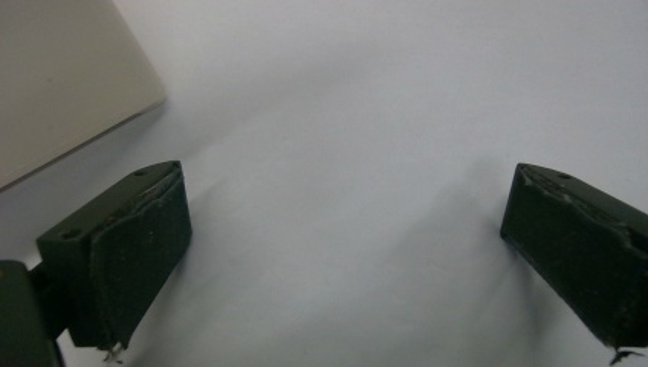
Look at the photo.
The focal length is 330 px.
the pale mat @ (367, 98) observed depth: 12 cm.
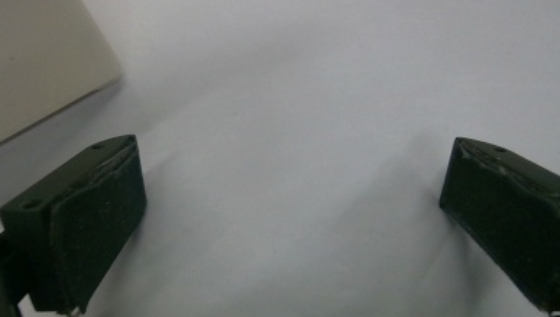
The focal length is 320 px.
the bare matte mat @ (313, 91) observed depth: 12 cm.
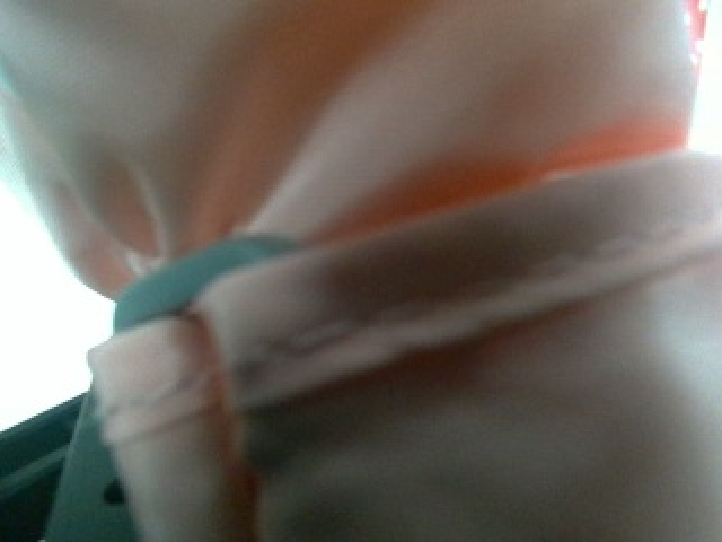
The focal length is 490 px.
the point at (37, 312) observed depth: 20 cm.
